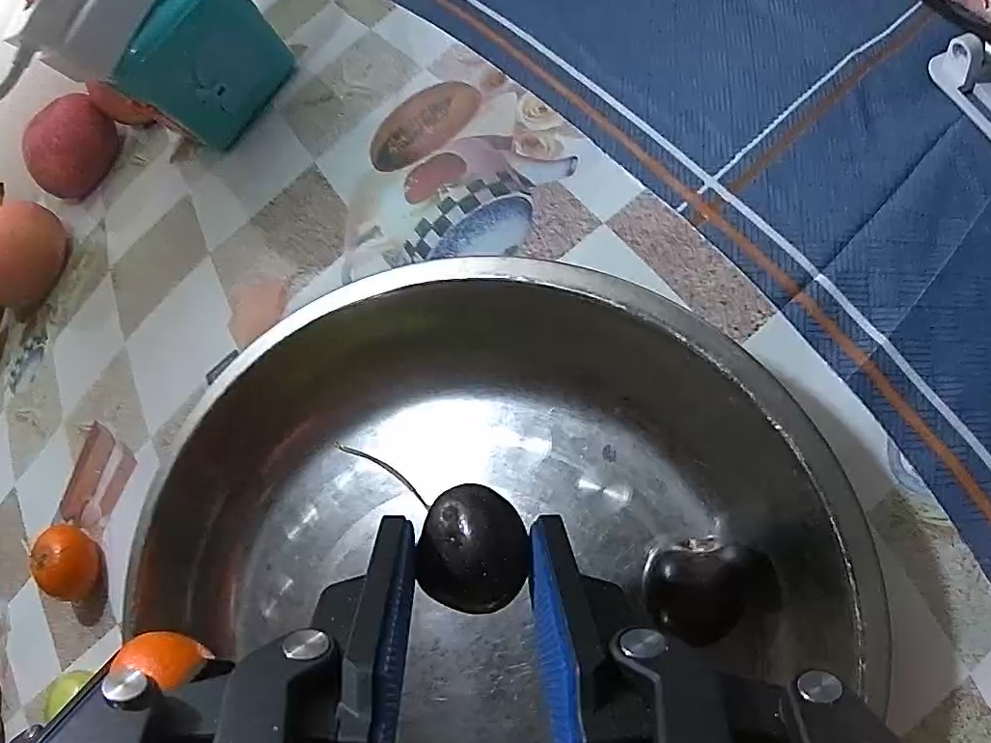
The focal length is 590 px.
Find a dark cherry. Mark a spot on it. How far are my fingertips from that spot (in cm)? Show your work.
Where the fingertips would meet: pixel (468, 545), depth ≈ 12.9 cm
Dark cherry: pixel (472, 561), depth ≈ 11.4 cm
Ahead = object depth - fingertip depth = 11.4 - 12.9 = -1.5 cm
Right of the fingertips ≈ 0.1 cm
Down from the fingertips ≈ -0.1 cm
Total distance = sqrt(ahead^2 + right^2 + down^2) = sqrt((-1.5)^2 + 0.1^2 + (-0.1)^2) = 1.5 cm
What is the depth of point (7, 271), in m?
0.29
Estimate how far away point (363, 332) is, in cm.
18.7
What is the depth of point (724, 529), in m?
0.15
